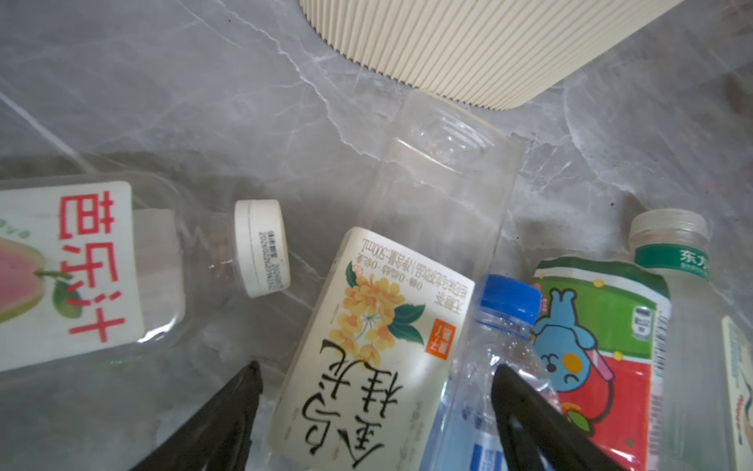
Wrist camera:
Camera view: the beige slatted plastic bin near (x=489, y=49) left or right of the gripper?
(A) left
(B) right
B

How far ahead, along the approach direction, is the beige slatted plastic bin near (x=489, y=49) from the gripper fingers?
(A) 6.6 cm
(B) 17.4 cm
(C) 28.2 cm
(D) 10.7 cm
D

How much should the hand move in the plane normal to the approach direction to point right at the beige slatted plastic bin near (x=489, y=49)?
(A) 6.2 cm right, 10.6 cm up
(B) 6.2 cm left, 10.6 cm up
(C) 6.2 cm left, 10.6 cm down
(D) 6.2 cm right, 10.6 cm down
A

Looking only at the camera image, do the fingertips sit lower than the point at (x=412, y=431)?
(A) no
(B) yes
A

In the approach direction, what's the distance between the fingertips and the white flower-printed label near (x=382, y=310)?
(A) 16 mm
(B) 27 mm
A

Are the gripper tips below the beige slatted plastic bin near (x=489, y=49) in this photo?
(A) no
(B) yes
B

